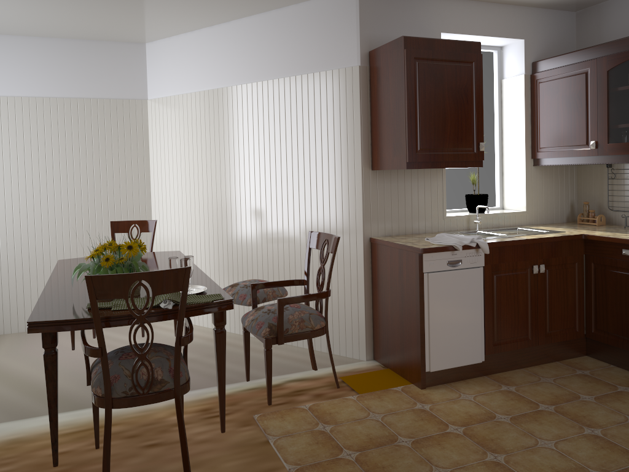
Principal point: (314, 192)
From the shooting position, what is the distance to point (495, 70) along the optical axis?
428 centimetres

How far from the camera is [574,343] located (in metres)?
3.53

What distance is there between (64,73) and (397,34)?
2.84 m

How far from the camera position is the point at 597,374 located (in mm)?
3242

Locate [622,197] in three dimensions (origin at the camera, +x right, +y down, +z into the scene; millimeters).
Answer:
(2213, 36, 3900)

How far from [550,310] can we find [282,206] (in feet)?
6.30

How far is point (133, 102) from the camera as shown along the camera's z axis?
4799mm

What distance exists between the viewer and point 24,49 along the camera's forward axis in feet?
14.7

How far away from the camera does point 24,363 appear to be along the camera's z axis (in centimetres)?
374

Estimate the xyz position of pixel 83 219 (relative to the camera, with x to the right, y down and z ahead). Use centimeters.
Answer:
(-199, 23, 467)

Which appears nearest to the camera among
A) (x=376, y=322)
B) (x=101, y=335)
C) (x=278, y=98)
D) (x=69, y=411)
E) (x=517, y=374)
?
(x=101, y=335)

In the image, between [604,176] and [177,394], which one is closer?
[177,394]

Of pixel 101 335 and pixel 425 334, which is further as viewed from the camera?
pixel 425 334

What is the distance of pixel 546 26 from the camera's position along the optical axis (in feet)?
13.5

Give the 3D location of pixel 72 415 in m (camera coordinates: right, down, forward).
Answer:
(-1.29, 1.19, 2.90)

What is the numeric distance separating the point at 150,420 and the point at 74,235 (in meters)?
2.34

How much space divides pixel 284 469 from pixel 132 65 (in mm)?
3698

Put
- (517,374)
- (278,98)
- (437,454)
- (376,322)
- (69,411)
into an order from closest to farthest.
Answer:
(437,454) < (69,411) < (517,374) < (376,322) < (278,98)

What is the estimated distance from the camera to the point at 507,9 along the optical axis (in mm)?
3978

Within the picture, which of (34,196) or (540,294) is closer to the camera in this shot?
(540,294)

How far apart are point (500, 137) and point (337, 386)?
2.53m

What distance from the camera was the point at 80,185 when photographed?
4.65m

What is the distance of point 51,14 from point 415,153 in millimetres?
2807
